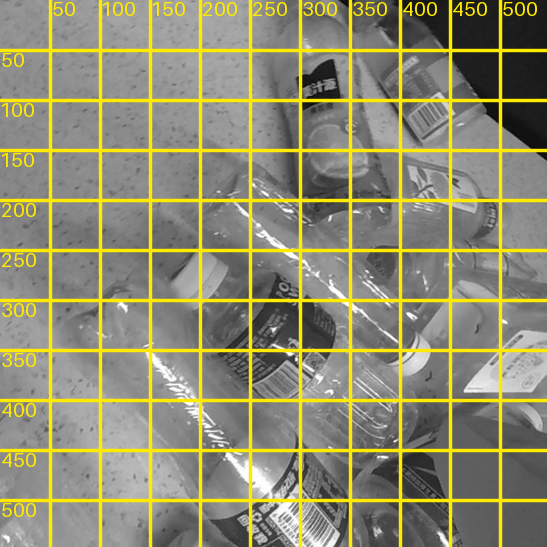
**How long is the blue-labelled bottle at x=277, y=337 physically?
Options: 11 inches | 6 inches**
6 inches

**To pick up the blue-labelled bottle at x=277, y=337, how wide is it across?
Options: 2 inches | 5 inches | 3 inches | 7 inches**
2 inches

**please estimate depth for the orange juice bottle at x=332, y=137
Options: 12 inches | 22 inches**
12 inches

